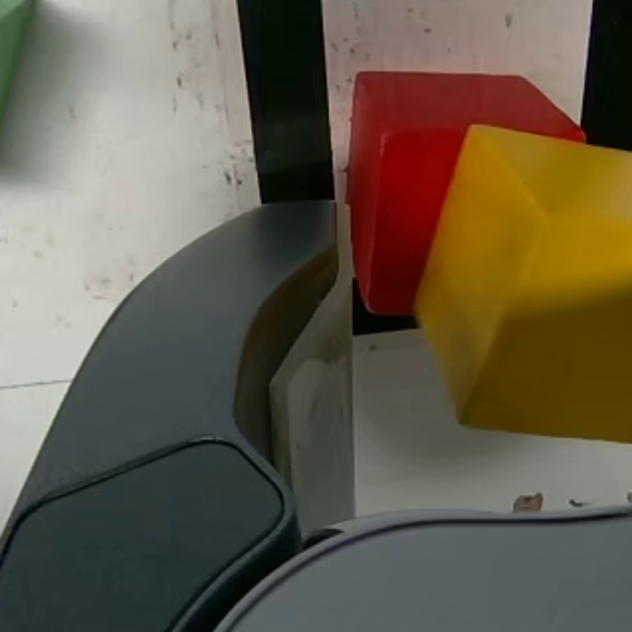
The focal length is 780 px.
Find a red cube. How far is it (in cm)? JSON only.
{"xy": [411, 117], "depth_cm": 15.1}
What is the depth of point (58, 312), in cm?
20.1
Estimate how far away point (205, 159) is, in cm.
18.4
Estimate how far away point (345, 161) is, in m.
0.187
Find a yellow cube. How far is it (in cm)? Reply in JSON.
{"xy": [587, 286], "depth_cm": 11.9}
